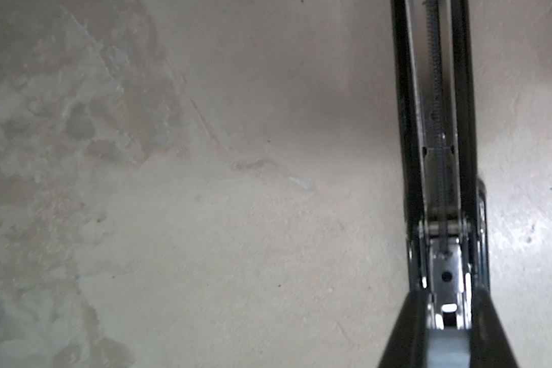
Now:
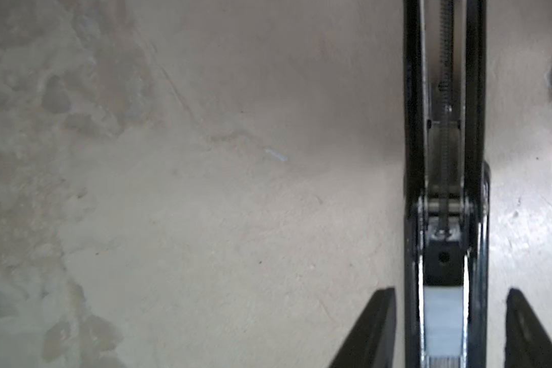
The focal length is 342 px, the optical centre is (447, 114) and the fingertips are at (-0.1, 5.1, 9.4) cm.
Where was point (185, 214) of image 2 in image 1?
[207, 239]
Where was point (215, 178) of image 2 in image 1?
[238, 204]
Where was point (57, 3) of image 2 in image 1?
[87, 33]
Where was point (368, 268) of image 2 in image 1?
[386, 291]
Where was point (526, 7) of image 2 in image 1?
[545, 50]
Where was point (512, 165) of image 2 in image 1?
[527, 195]
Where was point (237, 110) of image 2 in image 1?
[264, 139]
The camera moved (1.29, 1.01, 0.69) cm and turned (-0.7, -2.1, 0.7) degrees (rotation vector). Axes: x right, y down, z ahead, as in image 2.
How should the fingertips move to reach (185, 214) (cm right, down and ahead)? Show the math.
In image 1: (207, 239)
Lens distortion: small
Without the rotation = (207, 239) rotated by (0.7, 2.1, -0.7) degrees = (228, 234)
Disparity in x = 228 - 185 = 43 px
Pixels from centre = 228 - 447 = -219 px
Depth = (focal length * move right - pixels from centre * move ahead) / disparity = (342 * 1.29 - (-219) * 0.69) / 43 = (441.18 - (-151.11)) / 43 = 592.29 / 43 = 13.8 cm
Right of the camera: about -10.5 cm
Down from the camera: about 3.8 cm
From the fingertips = (right, down, depth) - fingertips = (-10.5, 3.8, 13.8) - (-0.1, 5.1, 9.4) = (-10.4, -1.3, 4.4) cm
Is that point where the fingertips would close? no
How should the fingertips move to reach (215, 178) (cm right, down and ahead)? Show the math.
In image 1: (238, 204)
Lens distortion: small
Without the rotation = (238, 204) rotated by (0.7, 2.1, -0.7) degrees = (257, 200)
Disparity in x = 257 - 215 = 42 px
Pixels from centre = 257 - 447 = -190 px
Depth = (focal length * move right - pixels from centre * move ahead) / disparity = (342 * 1.29 - (-190) * 0.69) / 42 = (441.18 - (-131.1)) / 42 = 572.28 / 42 = 13.6 cm
Right of the camera = (x - centre x) * depth / focal length = (215 - 447) * 13.6 / 342 = -9.2 cm
Down from the camera = (y - centre y) * depth / focal length = (178 - 114) * 13.6 / 342 = 2.5 cm
From the fingertips = (right, down, depth) - fingertips = (-9.2, 2.5, 13.6) - (-0.1, 5.1, 9.4) = (-9.1, -2.6, 4.2) cm
Is that point where the fingertips would close? no
